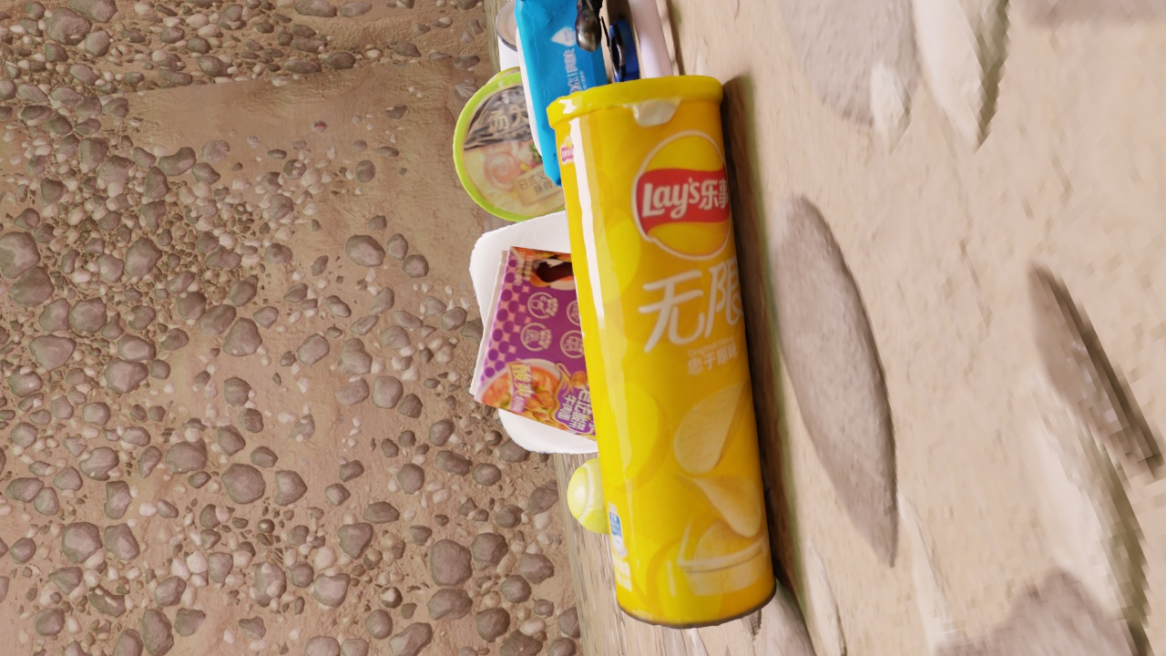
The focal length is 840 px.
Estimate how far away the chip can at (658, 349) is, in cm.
34.9
